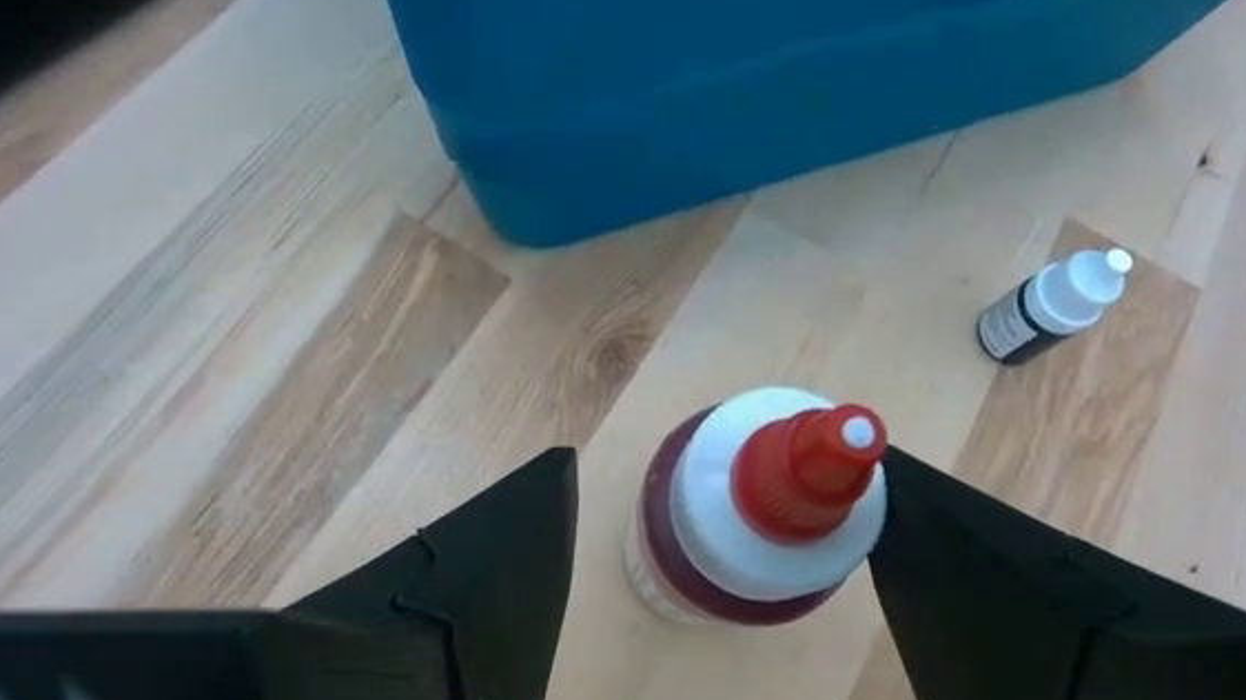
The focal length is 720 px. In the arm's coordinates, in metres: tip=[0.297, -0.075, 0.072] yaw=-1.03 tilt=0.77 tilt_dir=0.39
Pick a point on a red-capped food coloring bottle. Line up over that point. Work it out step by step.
Red-capped food coloring bottle: pixel (754, 512)
Going straight down, the gripper lands at: (725, 482)
Error right in the image: about 0.000 m
Error up in the image: about -0.008 m
Image right, in the arm's axes = (cos(yaw), sin(yaw)) = (cos(-1.03), sin(-1.03)) = (0.515, -0.857)
Image up, in the arm's axes = (-sin(yaw), cos(yaw)) = (0.857, 0.515)
Move = error right * image right + error up * image up = 0.000 * (0.515, -0.857) + (-0.008) * (0.857, 0.515) = (-0.007, -0.004) m
Target = tip + move = (0.297, -0.075) + (-0.007, -0.004) = (0.290, -0.079) m
Length of the move = sqrt((-0.007)^2 + (-0.004)^2) = 0.008 m
Already lined up (within 0.02 m)? 0.008 < 0.02, so yes
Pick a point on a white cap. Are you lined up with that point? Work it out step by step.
White cap: pixel (1052, 304)
Going straight down, the gripper lands at: (725, 482)
Error right in the image: about 0.096 m
Error up in the image: about 0.058 m
Image right, in the arm's axes = (cos(yaw), sin(yaw)) = (cos(-1.03), sin(-1.03)) = (0.515, -0.857)
Image up, in the arm's axes = (-sin(yaw), cos(yaw)) = (0.857, 0.515)
Move = error right * image right + error up * image up = 0.096 * (0.515, -0.857) + 0.058 * (0.857, 0.515) = (0.099, -0.052) m
Target = tip + move = (0.297, -0.075) + (0.099, -0.052) = (0.396, -0.127) m
Length of the move = sqrt(0.099^2 + (-0.052)^2) = 0.112 m
Lined up (within 0.02 m)? 0.112 >= 0.02, so no
